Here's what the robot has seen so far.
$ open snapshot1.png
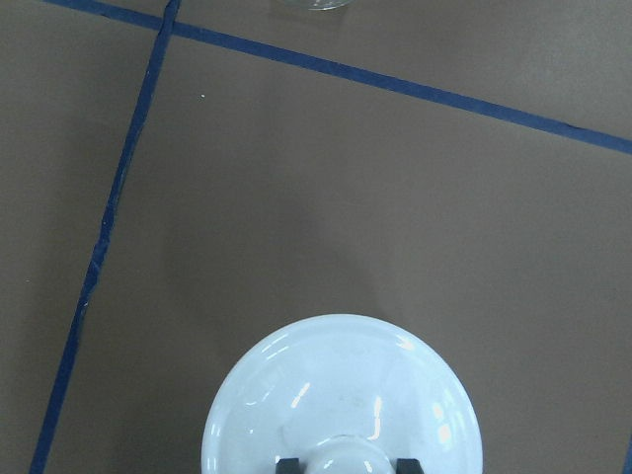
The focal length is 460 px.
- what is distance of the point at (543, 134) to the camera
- 324 mm
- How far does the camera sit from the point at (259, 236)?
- 324 mm
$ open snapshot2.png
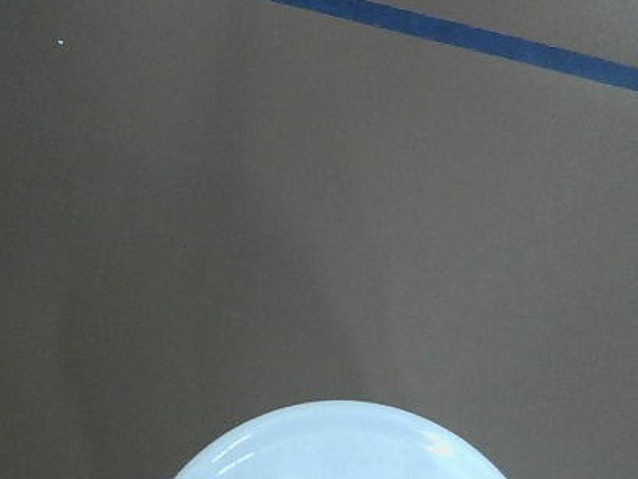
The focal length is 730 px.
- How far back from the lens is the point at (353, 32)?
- 309 mm
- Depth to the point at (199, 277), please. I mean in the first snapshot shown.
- 323 mm
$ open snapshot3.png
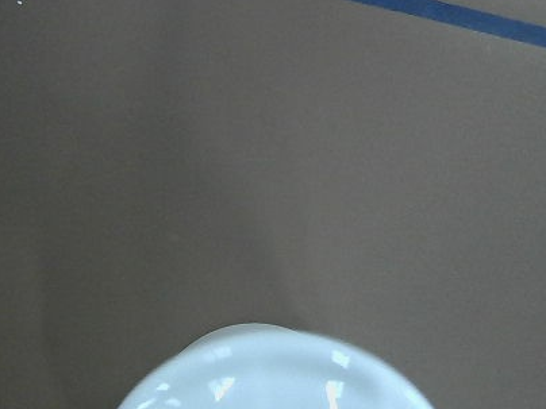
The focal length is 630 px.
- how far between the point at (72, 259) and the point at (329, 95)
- 144 mm
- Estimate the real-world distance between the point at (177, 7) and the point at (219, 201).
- 95 mm
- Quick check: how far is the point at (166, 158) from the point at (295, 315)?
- 96 mm
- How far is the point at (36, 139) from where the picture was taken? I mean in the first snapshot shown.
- 330 mm
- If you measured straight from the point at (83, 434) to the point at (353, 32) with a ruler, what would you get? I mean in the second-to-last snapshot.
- 199 mm
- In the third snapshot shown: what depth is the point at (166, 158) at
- 296 mm
